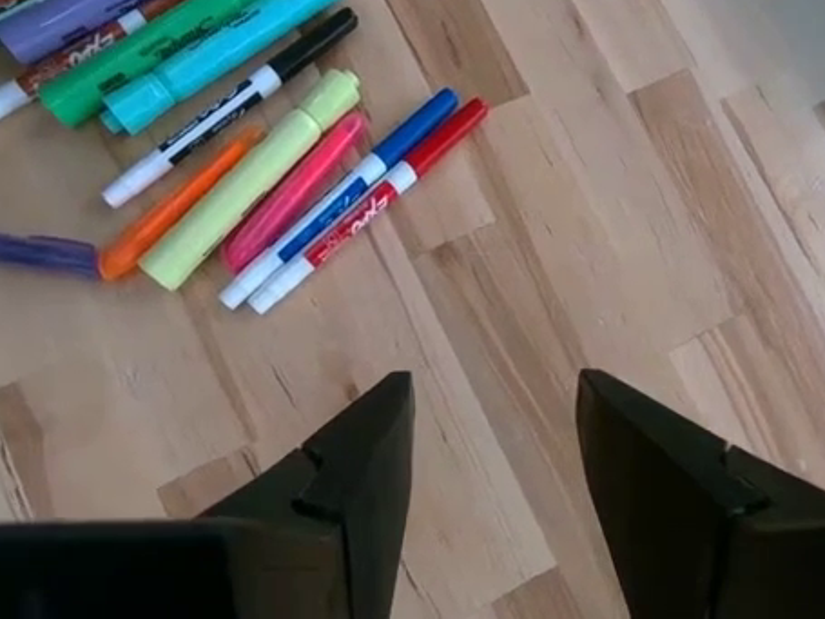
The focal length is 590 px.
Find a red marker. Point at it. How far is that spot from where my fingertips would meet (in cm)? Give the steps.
Where the fingertips would meet: pixel (499, 393), depth: about 10.9 cm
Red marker: pixel (465, 120), depth: about 27.1 cm
Ahead = object depth - fingertip depth = 27.1 - 10.9 = 16.2 cm
Right of the fingertips: about 0.0 cm
Down from the fingertips: about -9.8 cm
Total distance = sqrt(ahead^2 + right^2 + down^2) = sqrt(16.2^2 + 0.0^2 + (-9.8)^2) = 18.9 cm
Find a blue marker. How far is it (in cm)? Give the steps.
Position in the image: (388, 153)
Edges: (227, 304), (453, 93)
Span in the image = sqrt((453 - 227)^2 + (304 - 93)^2) = 309 px
Physical span: about 13.8 cm
Depth = focal length * physical span / span in the image = 590 * 13.8 / 309 = 26.3 cm
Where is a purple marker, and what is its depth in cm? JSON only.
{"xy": [42, 29], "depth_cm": 25.1}
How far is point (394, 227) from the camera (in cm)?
26.8
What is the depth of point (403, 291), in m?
0.264
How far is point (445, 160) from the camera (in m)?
0.276
